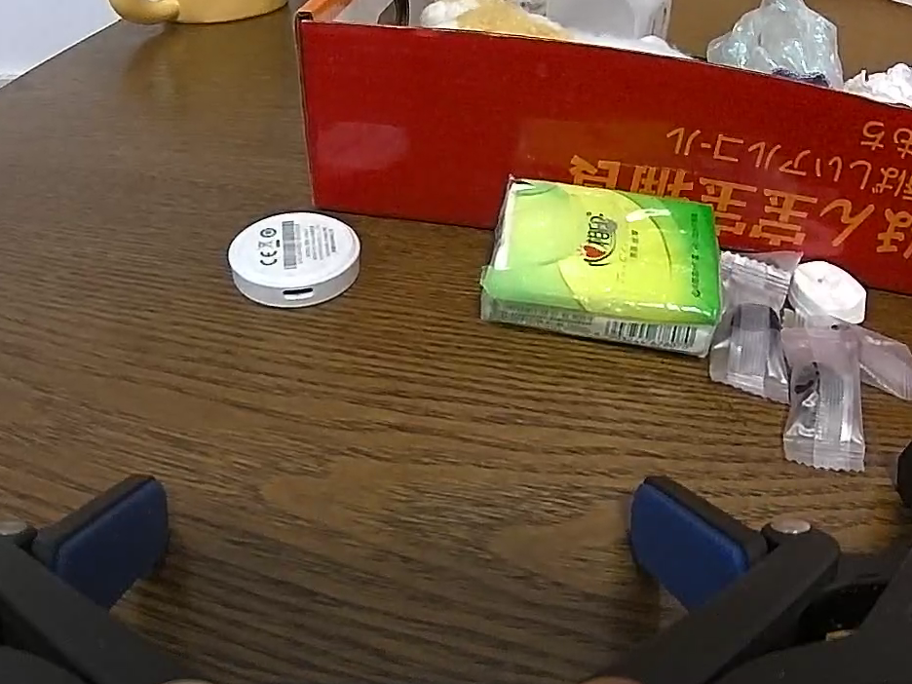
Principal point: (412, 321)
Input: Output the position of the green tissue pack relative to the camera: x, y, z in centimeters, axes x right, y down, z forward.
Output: [5.4, -1.2, 19.6]
